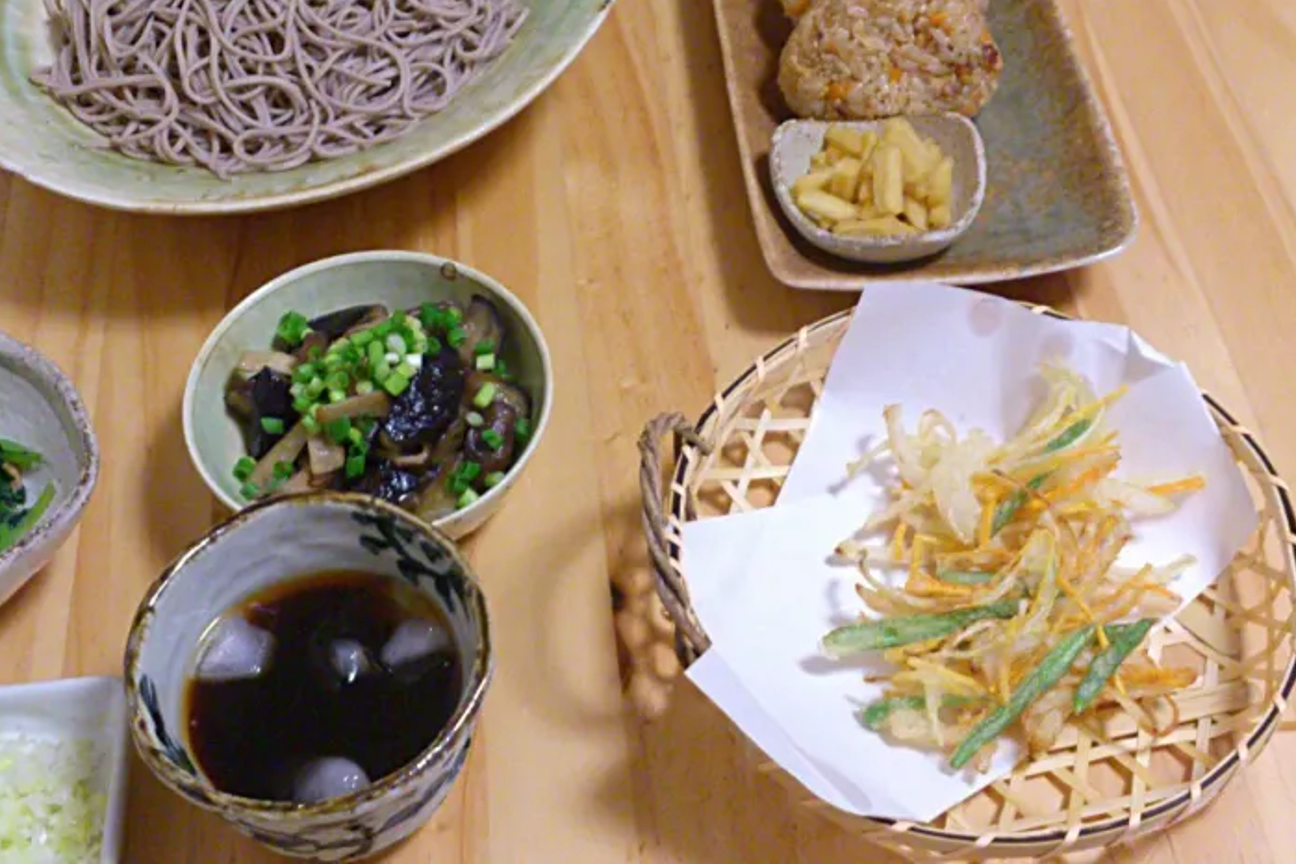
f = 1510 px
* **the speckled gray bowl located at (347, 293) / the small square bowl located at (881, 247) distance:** 18.1cm
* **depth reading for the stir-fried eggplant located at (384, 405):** 46.5cm
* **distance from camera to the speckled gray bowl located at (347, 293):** 49.8cm
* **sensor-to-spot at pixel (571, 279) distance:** 54.3cm
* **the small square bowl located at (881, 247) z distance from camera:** 51.7cm
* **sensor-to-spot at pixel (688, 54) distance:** 61.4cm
